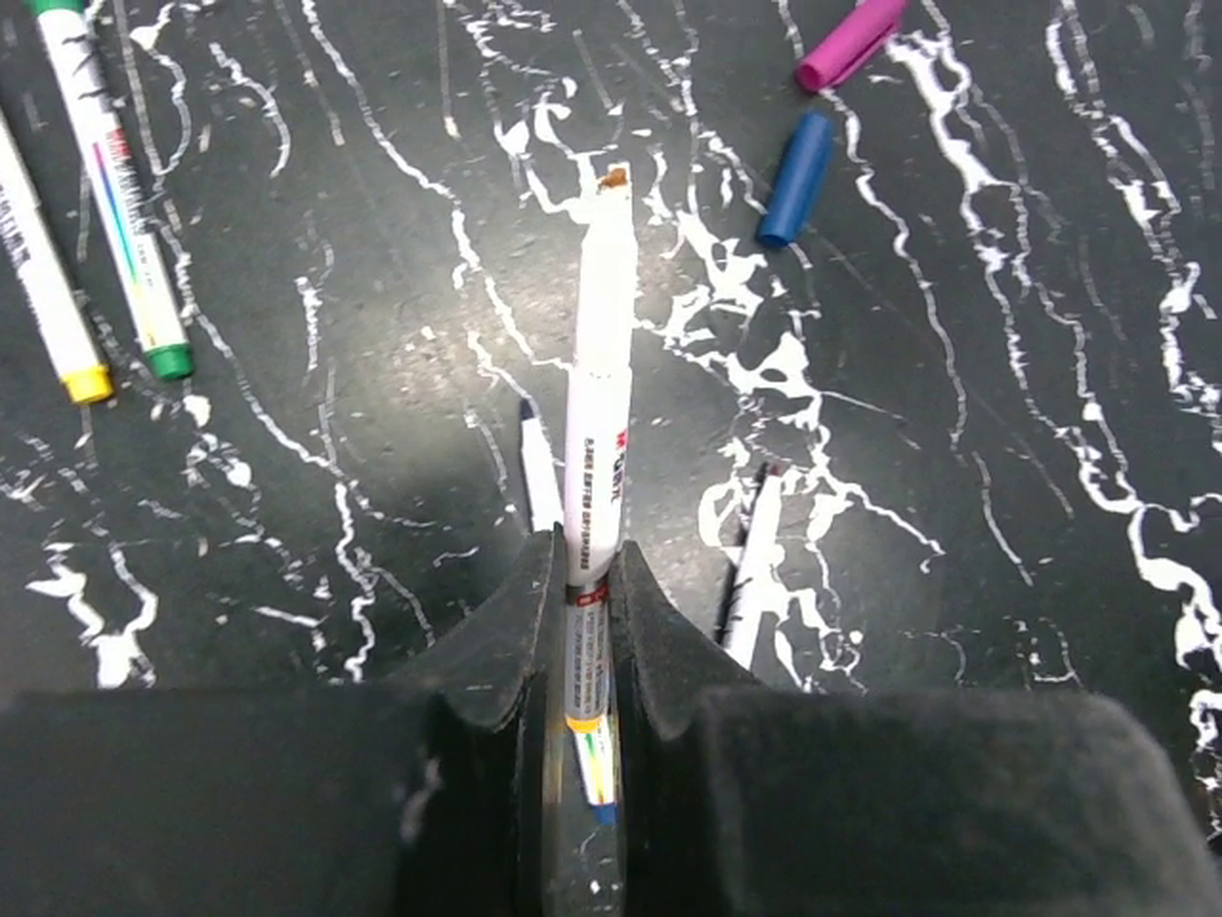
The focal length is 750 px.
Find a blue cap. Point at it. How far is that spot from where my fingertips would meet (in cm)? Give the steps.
Where the fingertips would meet: pixel (588, 558), depth ~ 14.9 cm
Blue cap: pixel (797, 178), depth ~ 23.8 cm
Forward = object depth - fingertip depth = 23.8 - 14.9 = 8.9 cm
Right of the fingertips ~ 6.6 cm
Down from the fingertips ~ -11.0 cm
Distance = sqrt(forward**2 + right**2 + down**2) = sqrt(8.9**2 + 6.6**2 + (-11.0)**2) = 15.6 cm
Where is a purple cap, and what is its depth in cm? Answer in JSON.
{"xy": [850, 42], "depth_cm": 24.0}
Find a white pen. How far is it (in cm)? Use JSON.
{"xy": [602, 365], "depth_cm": 11.5}
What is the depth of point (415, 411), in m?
0.227
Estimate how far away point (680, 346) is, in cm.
24.2
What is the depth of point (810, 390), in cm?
25.1
